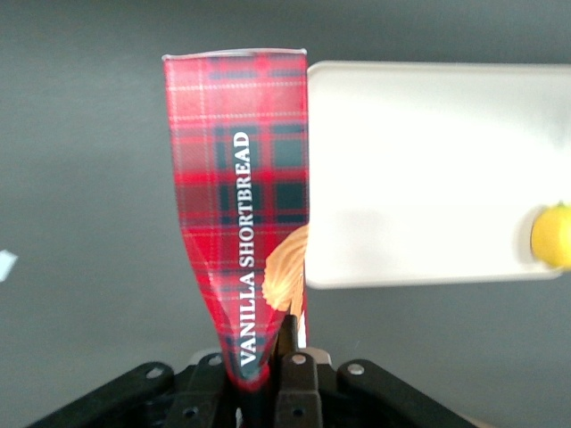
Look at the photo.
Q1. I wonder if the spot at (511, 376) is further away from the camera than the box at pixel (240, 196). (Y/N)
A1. Y

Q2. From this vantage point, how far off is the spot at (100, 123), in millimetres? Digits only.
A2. 382

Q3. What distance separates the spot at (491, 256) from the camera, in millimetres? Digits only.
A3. 459

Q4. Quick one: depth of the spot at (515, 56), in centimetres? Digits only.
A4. 41.2

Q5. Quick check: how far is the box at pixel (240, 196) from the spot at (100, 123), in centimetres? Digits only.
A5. 35.8

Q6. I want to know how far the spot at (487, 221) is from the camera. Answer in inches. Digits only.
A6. 17.6

